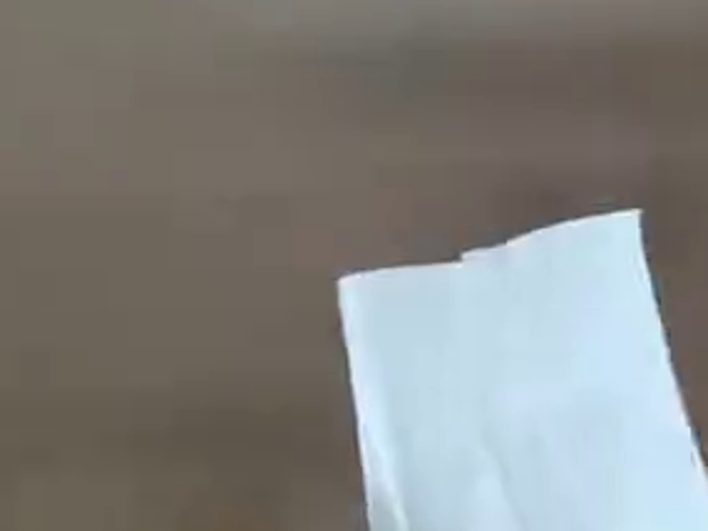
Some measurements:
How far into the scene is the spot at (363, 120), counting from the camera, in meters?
0.405
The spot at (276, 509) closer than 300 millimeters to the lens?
Nope
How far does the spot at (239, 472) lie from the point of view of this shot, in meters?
0.471
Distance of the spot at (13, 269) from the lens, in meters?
0.455
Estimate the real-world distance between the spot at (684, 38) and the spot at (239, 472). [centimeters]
28.3
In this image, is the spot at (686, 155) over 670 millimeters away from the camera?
Nope
